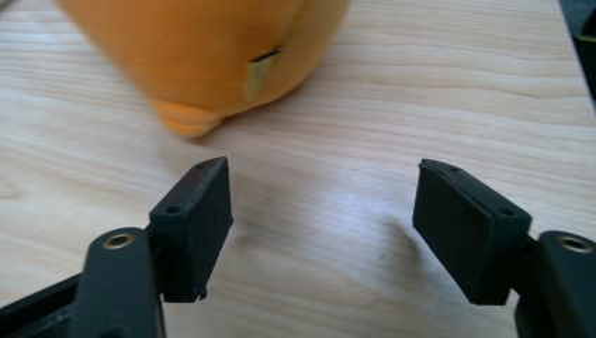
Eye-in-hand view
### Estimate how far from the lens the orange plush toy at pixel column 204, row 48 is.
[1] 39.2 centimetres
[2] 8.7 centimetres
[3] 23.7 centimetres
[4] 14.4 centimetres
[2]

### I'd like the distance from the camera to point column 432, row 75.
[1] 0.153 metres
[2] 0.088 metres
[1]

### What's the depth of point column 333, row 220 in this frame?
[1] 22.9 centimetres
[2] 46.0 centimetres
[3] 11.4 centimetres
[3]

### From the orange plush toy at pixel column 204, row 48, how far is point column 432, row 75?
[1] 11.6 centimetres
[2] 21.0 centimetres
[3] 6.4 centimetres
[1]

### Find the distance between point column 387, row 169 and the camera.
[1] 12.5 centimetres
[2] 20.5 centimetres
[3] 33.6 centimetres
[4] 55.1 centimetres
[1]

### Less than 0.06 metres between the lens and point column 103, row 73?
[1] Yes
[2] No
[2]

